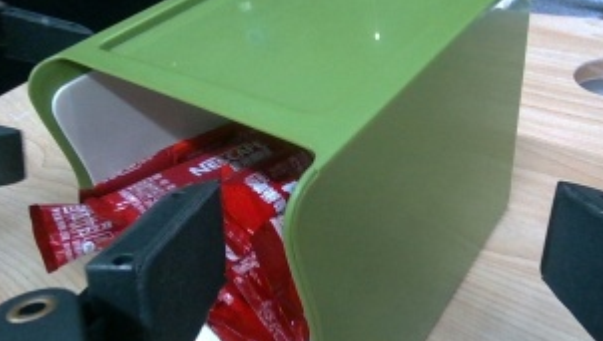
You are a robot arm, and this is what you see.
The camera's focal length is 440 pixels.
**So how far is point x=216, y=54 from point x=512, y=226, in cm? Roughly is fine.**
17

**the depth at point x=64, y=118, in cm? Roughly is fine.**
18

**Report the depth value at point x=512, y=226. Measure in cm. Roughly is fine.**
22

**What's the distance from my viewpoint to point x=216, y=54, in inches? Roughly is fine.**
6

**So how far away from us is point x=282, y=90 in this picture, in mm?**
122

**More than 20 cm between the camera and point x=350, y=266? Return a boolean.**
false

